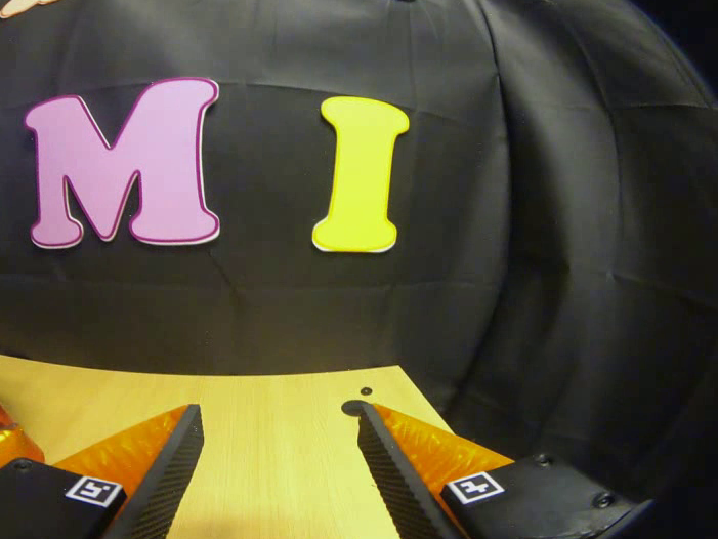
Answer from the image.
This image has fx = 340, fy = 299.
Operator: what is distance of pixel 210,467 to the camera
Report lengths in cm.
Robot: Depth: 34.0 cm.
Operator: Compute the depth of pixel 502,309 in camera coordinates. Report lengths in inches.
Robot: That's 27.9 in.
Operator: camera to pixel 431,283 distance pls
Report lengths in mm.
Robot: Roughly 657 mm.
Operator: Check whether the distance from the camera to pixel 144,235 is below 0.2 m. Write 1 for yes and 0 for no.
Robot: 0
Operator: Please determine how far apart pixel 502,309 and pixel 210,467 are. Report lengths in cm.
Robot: My estimate is 67.9 cm.
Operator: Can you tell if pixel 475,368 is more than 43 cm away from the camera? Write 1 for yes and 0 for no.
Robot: 1
